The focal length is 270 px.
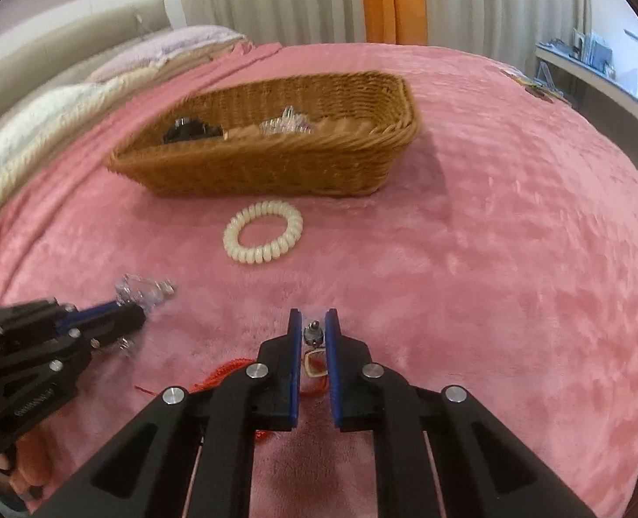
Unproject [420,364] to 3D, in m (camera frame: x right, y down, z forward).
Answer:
(0.048, 0.051, 0.115)

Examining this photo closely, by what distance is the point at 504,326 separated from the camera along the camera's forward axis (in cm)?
11.9

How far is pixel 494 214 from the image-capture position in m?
0.173

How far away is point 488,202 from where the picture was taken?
0.181 metres

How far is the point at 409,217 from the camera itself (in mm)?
178

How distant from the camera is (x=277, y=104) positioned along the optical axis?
286 mm

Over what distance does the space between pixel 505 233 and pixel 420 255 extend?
74 millimetres

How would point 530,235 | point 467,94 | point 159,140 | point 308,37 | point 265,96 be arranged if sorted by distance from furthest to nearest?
1. point 308,37
2. point 467,94
3. point 265,96
4. point 159,140
5. point 530,235

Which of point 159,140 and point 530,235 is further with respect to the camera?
point 159,140

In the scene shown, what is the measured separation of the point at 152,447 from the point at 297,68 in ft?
2.509

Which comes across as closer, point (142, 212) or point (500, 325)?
point (500, 325)

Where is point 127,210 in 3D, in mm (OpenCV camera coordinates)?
(-204, -51, 232)

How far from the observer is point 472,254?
5.99 inches

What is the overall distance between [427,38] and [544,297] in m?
1.971

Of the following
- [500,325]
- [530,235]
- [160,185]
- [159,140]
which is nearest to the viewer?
[500,325]

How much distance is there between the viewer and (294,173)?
0.178m

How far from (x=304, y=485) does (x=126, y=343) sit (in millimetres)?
134

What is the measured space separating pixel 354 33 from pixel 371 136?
1893mm

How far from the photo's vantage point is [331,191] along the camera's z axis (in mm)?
192

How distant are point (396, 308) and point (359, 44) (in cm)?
128.4

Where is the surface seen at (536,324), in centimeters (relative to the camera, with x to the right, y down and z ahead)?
(12.6, 3.8, 11.4)

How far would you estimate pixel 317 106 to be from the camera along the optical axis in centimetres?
27.8

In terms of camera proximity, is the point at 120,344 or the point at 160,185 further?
the point at 160,185
